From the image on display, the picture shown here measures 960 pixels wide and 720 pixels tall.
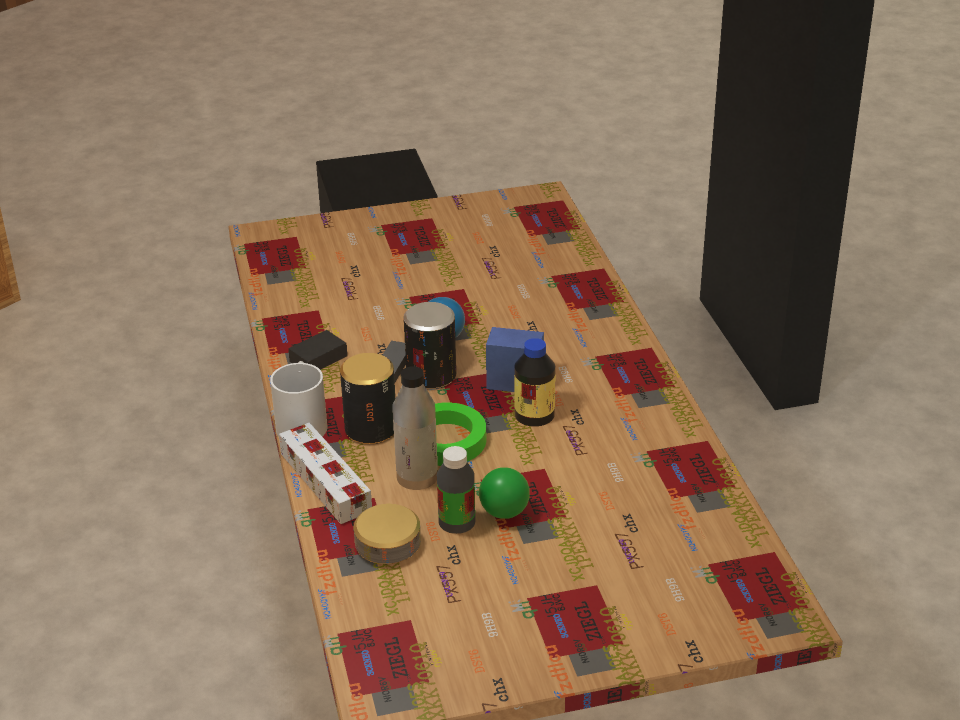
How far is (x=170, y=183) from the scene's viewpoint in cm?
429.8

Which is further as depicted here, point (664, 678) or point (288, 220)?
point (288, 220)

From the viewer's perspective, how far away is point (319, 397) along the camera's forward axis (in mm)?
2122

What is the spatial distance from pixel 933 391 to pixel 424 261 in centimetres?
145.3

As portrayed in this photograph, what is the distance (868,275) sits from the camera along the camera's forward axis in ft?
12.63

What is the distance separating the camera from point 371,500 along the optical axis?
2015 mm

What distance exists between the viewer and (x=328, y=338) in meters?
2.31

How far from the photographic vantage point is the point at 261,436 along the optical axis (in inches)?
131.84

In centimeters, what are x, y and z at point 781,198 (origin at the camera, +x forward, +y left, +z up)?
(317.6, -62.5, 33.5)

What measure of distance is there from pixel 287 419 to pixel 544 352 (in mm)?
368

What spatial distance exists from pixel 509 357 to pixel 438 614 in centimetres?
46.9

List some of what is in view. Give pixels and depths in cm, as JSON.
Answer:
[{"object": "mug", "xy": [298, 397], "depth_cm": 209.9}, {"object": "can", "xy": [387, 533], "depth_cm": 193.8}]

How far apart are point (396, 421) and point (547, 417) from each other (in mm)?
260

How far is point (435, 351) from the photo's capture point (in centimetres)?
220.6

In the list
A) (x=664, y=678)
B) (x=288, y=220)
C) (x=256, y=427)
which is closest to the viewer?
(x=664, y=678)

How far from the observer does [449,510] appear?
1.97 m

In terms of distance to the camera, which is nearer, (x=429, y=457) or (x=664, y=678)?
(x=664, y=678)

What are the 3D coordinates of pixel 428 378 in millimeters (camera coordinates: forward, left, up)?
(2232, 75, -27)
